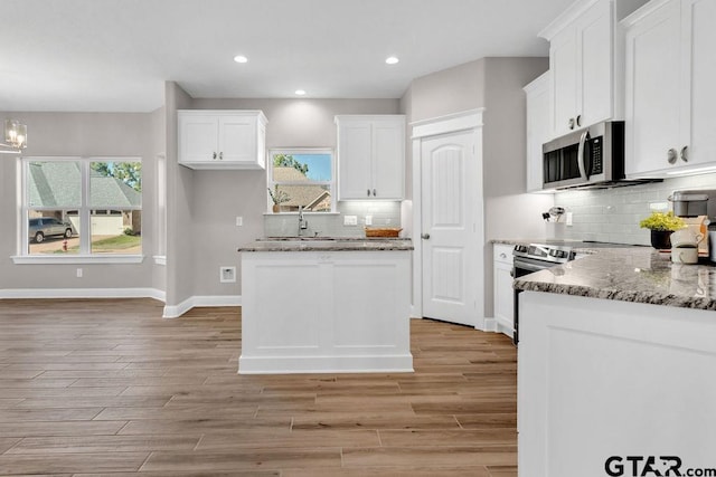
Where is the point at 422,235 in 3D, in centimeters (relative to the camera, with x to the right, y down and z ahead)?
(73, -4, 518)

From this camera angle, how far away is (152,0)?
11.4ft

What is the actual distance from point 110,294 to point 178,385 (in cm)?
439

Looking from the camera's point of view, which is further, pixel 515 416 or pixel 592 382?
pixel 515 416

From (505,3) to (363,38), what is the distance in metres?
1.28

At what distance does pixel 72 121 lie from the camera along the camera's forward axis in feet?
22.0

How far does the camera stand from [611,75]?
3.03m

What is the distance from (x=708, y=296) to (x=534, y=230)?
369cm

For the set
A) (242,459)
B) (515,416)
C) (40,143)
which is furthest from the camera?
(40,143)

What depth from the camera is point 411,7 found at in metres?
3.60

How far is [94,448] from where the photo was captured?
225 centimetres

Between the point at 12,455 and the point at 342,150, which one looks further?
the point at 342,150

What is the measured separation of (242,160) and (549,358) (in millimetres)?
4851

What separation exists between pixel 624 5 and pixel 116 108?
6.33 meters

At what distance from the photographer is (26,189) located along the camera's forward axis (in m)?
6.79

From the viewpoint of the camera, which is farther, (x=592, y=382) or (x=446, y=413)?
(x=446, y=413)

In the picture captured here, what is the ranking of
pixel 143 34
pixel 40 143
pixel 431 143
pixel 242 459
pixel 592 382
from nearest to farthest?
pixel 592 382, pixel 242 459, pixel 143 34, pixel 431 143, pixel 40 143

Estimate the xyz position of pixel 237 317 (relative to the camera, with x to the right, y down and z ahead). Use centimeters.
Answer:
(-141, 93, 536)

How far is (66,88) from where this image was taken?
5656mm

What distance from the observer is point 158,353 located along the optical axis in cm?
391

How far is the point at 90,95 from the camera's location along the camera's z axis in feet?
19.4

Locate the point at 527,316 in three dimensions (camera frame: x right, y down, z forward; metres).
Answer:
(0.53, 0.25, 1.43)

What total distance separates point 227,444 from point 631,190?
3.31m
